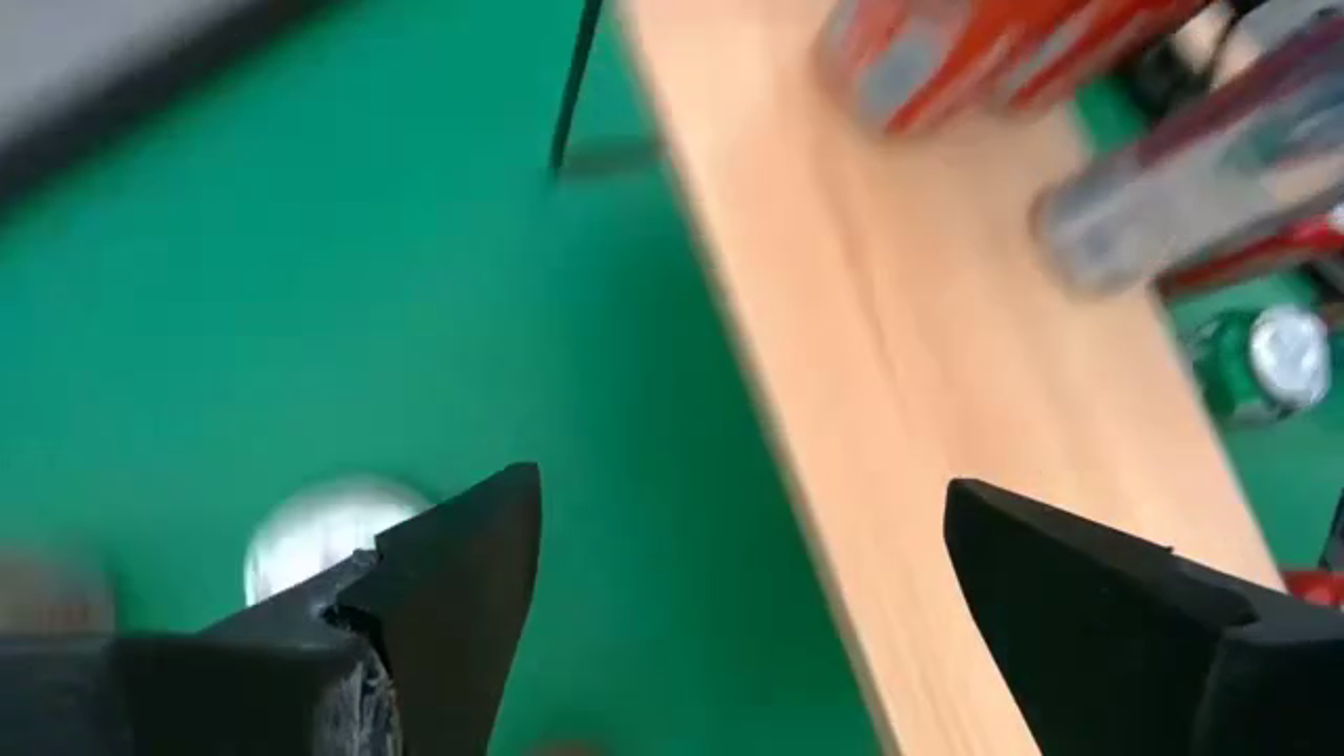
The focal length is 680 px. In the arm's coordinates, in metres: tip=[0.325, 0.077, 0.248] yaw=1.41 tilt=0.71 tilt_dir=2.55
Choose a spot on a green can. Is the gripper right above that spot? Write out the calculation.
Green can: pixel (1256, 347)
Going straight down, the gripper lands at: (529, 558)
Gap right in the picture ≈ 0.348 m
Gap up in the picture ≈ 0.105 m
Picture right, in the arm's axes = (cos(yaw), sin(yaw)) = (cos(1.41), sin(1.41)) = (0.160, 0.987)
Picture up, in the arm's axes = (-sin(yaw), cos(yaw)) = (-0.987, 0.160)
Move = gap right × picture right + gap up × picture up = 0.348 × (0.160, 0.987) + 0.105 × (-0.987, 0.160) = (-0.048, 0.360) m
New position = tip + move = (0.325, 0.077) + (-0.048, 0.360) = (0.277, 0.437) m
Distance to move = √((-0.048)² + 0.360²) = 0.363 m
Lined up (within 0.02 m)? 0.363 ≥ 0.02, so no
